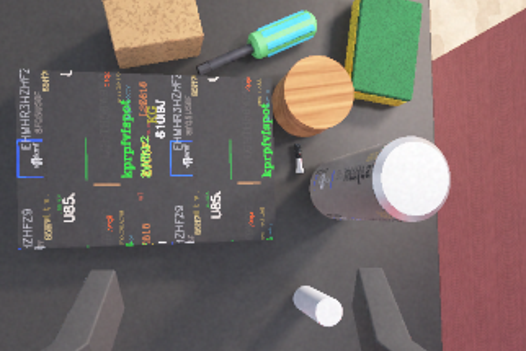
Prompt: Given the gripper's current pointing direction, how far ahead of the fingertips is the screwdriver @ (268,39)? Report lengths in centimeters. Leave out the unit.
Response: 28.4

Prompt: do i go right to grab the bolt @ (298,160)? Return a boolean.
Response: true

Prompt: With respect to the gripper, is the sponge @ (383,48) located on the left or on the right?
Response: right

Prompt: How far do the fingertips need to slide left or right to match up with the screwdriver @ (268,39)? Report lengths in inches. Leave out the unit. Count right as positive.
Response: 0.6

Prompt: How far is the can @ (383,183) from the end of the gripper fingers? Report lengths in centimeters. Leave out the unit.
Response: 15.8

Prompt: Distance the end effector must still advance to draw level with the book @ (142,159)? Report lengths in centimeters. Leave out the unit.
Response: 19.9

